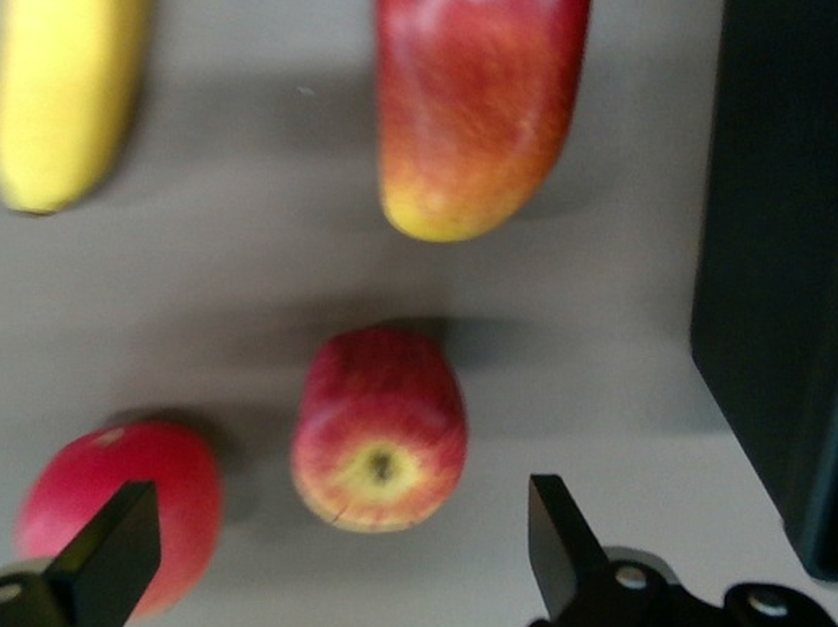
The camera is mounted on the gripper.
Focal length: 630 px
Measured across, the apple comes to 6.2cm.
Seen from the camera, the plain red fruit lies at a depth of 25.6cm.
